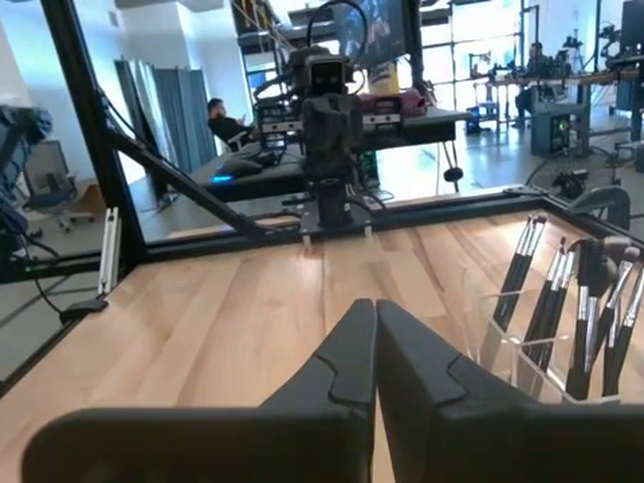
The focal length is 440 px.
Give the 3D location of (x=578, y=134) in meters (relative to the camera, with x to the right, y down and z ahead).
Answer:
(2.421, -1.005, 4.019)

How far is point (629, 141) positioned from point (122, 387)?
456.0cm

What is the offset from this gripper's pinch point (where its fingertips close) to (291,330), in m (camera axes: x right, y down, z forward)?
(-0.047, 0.080, 0.377)

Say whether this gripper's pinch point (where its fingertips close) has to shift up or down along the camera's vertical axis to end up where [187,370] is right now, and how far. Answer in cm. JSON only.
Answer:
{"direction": "down", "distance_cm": 11.2}

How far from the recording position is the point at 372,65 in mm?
1171

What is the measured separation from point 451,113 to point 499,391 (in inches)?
44.83

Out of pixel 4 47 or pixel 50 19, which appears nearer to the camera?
pixel 50 19

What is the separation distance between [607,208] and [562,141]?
13.189 feet

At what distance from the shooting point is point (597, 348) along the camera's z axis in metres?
0.262

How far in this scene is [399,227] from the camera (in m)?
0.758

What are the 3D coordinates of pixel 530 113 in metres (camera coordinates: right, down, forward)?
(2.067, -1.268, 4.246)

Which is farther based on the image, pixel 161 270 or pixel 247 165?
pixel 247 165

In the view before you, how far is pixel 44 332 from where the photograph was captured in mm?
589

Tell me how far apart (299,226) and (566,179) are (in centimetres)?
253.6

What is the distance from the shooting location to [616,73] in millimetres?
3834

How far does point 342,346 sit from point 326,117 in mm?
446

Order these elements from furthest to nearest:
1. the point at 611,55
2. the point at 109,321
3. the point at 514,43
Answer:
the point at 514,43 > the point at 611,55 > the point at 109,321

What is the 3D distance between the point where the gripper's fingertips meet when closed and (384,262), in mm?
521

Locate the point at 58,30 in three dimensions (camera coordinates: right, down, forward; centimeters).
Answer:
(-38.7, -31.1, 64.9)

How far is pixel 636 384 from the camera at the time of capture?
1.090ft

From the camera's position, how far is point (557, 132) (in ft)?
13.445

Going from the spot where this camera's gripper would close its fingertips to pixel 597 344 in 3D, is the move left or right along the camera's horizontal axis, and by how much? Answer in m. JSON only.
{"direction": "right", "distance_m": 0.156}

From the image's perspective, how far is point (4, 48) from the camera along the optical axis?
4.136 metres

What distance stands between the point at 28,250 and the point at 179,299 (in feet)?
1.418

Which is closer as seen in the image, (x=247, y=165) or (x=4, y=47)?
(x=247, y=165)

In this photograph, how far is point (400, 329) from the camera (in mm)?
86

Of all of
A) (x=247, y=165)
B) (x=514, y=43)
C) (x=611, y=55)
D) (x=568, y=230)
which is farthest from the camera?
(x=514, y=43)
